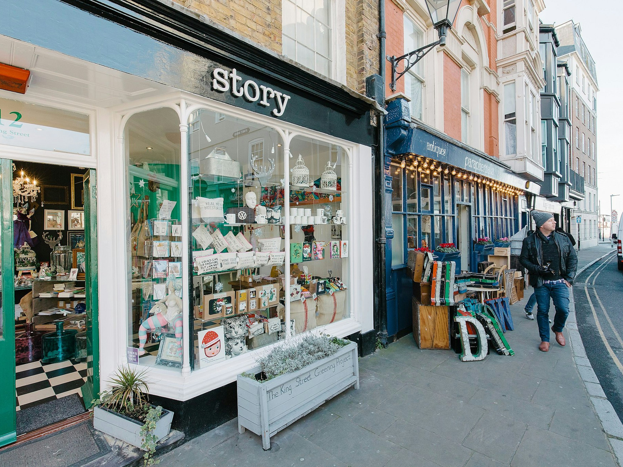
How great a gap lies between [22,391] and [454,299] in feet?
18.5

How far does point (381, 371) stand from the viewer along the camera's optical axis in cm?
446

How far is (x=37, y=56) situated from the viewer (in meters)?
2.52

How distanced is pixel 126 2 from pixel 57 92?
3.40 ft

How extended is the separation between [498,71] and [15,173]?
1358 cm

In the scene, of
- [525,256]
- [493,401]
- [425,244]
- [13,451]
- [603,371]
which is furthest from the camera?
[425,244]

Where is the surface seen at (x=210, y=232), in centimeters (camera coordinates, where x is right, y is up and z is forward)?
(-107, 1, 369)

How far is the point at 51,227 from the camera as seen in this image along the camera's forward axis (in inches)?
290

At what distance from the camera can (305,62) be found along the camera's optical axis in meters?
4.86

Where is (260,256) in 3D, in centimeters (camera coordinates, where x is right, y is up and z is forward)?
(-62, -28, 416)

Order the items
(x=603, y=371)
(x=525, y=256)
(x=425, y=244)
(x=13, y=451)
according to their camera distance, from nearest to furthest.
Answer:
(x=13, y=451)
(x=603, y=371)
(x=525, y=256)
(x=425, y=244)

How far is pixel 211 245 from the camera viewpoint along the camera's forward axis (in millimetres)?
3677

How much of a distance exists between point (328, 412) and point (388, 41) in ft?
19.0

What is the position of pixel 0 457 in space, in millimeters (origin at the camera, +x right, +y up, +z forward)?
(-2480, -1795, 2805)

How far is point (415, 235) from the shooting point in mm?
6741

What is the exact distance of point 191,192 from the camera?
338 cm

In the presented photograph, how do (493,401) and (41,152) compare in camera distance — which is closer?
(41,152)

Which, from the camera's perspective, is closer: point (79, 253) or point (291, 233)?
point (291, 233)

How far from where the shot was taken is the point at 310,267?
478cm

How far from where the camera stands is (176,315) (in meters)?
3.52

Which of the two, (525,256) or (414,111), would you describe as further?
(414,111)

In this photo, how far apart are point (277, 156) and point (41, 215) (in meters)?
6.03

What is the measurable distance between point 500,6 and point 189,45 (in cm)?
1268
